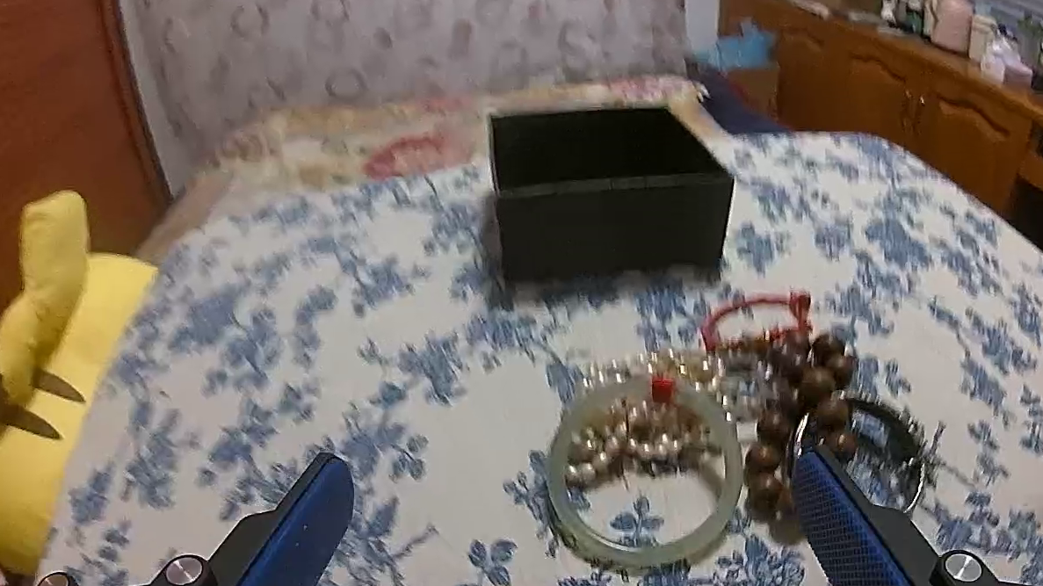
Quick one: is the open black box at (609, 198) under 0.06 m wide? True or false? False.
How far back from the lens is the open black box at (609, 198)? 27.3 cm.
